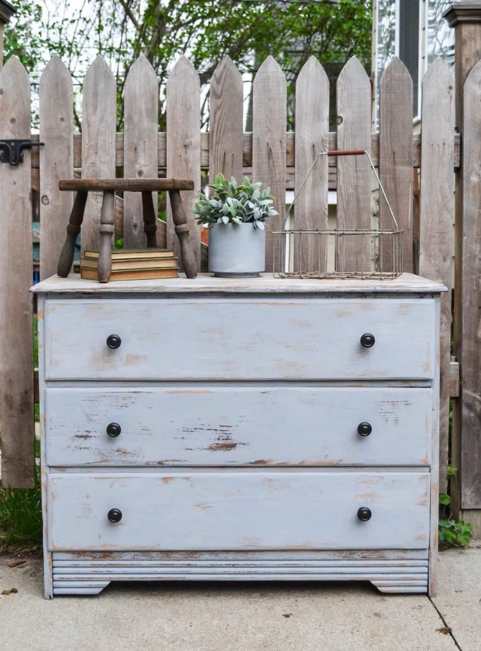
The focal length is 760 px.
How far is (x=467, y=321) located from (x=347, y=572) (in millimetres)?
1236

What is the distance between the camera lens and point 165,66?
1123cm

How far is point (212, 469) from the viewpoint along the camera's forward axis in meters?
2.71

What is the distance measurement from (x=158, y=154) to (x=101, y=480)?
4.68 feet

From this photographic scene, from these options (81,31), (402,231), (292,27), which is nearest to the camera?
(402,231)

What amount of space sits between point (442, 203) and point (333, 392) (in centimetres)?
113

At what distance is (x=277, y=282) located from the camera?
277 cm

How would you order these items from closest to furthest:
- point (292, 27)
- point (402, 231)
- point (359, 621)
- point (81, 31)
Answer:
1. point (359, 621)
2. point (402, 231)
3. point (81, 31)
4. point (292, 27)

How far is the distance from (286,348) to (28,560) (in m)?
1.43

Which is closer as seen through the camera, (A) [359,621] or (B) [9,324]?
(A) [359,621]

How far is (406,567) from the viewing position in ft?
9.09

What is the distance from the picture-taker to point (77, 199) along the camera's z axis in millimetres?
2881

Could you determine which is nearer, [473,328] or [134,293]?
[134,293]

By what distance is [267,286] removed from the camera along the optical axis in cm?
264

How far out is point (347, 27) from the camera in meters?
12.4

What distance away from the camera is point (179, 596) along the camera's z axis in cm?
280

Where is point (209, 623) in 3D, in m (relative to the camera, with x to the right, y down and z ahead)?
(-0.11, 1.02, 2.59)

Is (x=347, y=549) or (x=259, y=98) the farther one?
(x=259, y=98)

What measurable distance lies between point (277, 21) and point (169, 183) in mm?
10704

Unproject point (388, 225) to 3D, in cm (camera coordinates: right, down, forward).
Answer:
(64, -43, 329)

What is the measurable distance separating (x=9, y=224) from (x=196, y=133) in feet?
2.97

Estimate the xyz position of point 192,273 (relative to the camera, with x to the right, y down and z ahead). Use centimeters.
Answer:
(-18, -20, 287)

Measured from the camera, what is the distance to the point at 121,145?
3295 mm
